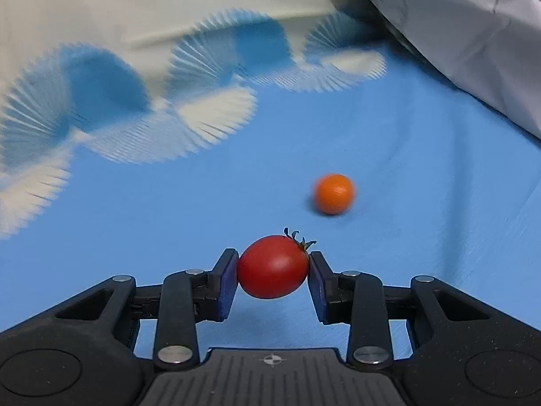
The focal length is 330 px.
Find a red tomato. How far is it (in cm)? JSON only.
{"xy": [273, 266], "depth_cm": 12.7}
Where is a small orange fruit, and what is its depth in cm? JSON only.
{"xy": [334, 192], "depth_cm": 29.4}
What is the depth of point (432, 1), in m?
0.485
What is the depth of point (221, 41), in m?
0.544
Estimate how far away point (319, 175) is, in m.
0.350
